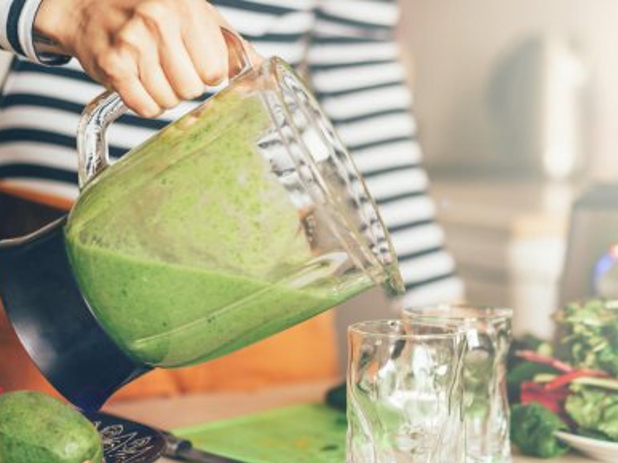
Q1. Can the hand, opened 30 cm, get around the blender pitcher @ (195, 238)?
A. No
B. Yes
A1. B

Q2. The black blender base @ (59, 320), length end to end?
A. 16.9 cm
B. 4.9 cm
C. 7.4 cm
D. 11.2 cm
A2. D

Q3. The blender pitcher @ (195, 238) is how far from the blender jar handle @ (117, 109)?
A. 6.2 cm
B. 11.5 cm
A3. B

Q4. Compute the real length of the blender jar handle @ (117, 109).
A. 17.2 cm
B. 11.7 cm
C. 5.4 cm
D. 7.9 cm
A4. B

